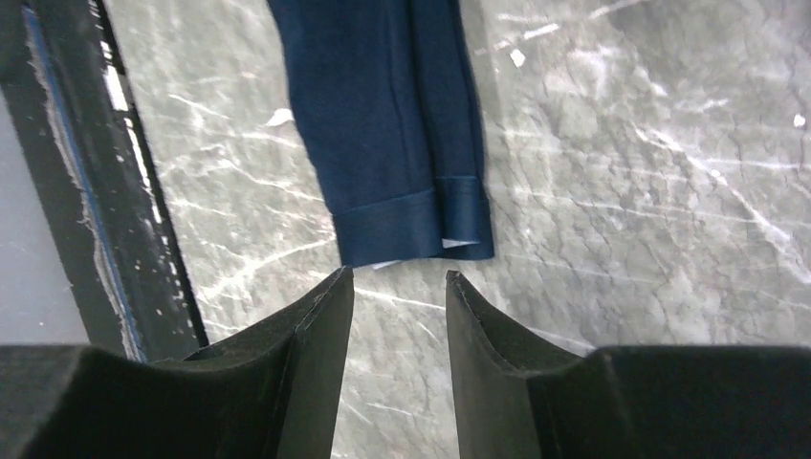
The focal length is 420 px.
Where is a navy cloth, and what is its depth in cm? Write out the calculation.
Location: (383, 102)
Edges: (305, 143), (478, 109)
Apparent size = √((478 − 305)² + (143 − 109)²) = 176 px
True size ≈ 9.2 cm
Depth = focal length × true size ÷ apparent size = 420 × 9.2 ÷ 176 = 22.0 cm
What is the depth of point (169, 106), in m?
0.279
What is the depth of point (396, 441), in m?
0.270
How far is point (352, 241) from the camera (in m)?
0.224
